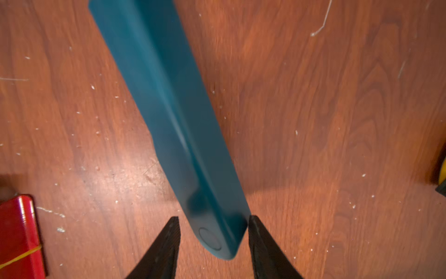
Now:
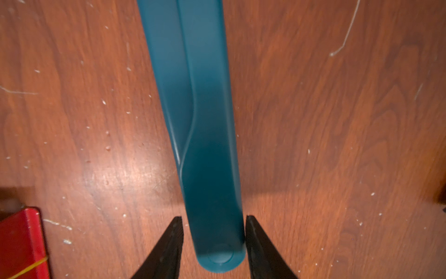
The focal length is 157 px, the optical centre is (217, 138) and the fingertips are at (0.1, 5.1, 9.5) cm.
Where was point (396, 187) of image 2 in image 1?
[386, 168]
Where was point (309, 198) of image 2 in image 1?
[299, 181]
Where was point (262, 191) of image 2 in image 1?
[252, 175]
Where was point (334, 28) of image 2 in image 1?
[313, 8]
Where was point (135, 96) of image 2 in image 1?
[122, 80]
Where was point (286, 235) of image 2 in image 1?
[279, 220]
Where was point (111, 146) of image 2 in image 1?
[101, 131]
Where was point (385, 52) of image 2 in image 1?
[365, 31]
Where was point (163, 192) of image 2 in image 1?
[154, 177]
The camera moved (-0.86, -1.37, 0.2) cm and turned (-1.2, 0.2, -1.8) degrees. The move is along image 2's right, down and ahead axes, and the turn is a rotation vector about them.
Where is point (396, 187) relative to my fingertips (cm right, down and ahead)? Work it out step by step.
Match in image 1: (386, 168)
Lens distortion: small
With the camera's turn undone = (386, 168) rotated by (1.2, -0.2, 1.8) degrees = (383, 170)
Disparity in y = 170 - 187 = -17 px
Pixels from centre = 170 - 138 = 32 px
Depth = (focal length × move down - pixels from centre × move ahead) / disparity = (157 × (-1.37) - 32 × 0.2) / (-17) = (-215.09 - 6.4) / (-17) = -221.49 / (-17) = 13.0 cm
Right of the camera ≈ 14.9 cm
Down from the camera ≈ 3.9 cm
Offset = (right, down, depth) - fingertips = (14.9, 3.9, 13.0) - (0.1, 5.1, 9.5) = (14.8, -1.2, 3.5) cm
Between the fingers? no
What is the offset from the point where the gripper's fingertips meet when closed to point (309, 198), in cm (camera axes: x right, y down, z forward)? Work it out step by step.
Match in image 1: (299, 181)
Lens distortion: small
With the camera's turn undone = (299, 181) rotated by (1.2, -0.2, 1.8) degrees = (297, 180)
Disparity in y = 180 - 198 = -18 px
Pixels from centre = 180 - 138 = 42 px
Depth = (focal length × move down - pixels from centre × move ahead) / disparity = (157 × (-1.37) - 42 × 0.2) / (-18) = (-215.09 - 8.4) / (-18) = -223.49 / (-18) = 12.4 cm
Right of the camera ≈ 7.3 cm
Down from the camera ≈ 4.5 cm
Offset = (right, down, depth) - fingertips = (7.3, 4.5, 12.4) - (0.1, 5.1, 9.5) = (7.2, -0.6, 2.9) cm
Between the fingers? no
